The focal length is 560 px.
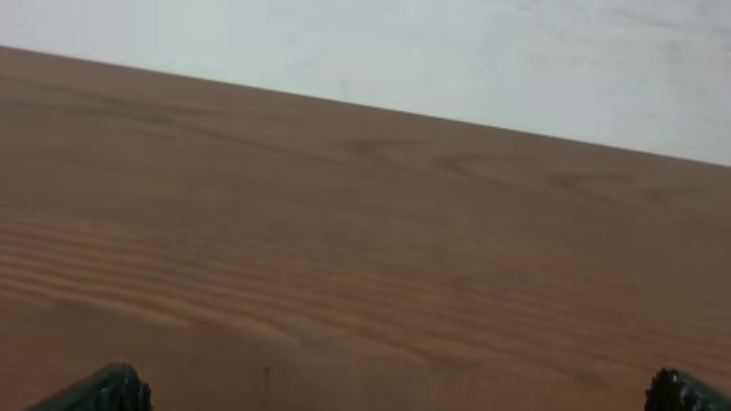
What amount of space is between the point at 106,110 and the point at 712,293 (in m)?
0.53

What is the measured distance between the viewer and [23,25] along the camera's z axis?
1.932 feet

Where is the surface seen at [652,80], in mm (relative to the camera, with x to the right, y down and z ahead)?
(300, -131, 567)

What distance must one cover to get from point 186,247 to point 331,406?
153mm

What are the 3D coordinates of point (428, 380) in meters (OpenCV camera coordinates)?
(0.035, 0.095, 0.304)

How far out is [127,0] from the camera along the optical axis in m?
0.57

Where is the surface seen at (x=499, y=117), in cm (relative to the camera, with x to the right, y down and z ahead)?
(14.6, -9.6, 60.3)

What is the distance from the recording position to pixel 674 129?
59.5 centimetres

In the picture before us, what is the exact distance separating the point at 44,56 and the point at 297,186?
341mm

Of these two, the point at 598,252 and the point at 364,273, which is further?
the point at 598,252

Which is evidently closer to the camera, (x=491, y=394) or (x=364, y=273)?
(x=491, y=394)

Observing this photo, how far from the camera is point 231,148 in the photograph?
490mm

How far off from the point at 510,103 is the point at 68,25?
46.2 cm

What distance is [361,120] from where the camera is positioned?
57.5cm

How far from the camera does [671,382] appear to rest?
85mm

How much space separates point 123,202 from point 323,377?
0.668 feet

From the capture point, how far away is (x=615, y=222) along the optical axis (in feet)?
1.55

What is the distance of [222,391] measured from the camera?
284 millimetres

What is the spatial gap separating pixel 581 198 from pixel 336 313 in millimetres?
275

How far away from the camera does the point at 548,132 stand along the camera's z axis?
60.7cm

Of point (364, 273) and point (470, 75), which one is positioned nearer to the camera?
point (364, 273)

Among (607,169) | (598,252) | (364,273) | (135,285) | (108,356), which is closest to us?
(108,356)

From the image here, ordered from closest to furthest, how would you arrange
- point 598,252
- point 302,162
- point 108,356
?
point 108,356 → point 598,252 → point 302,162
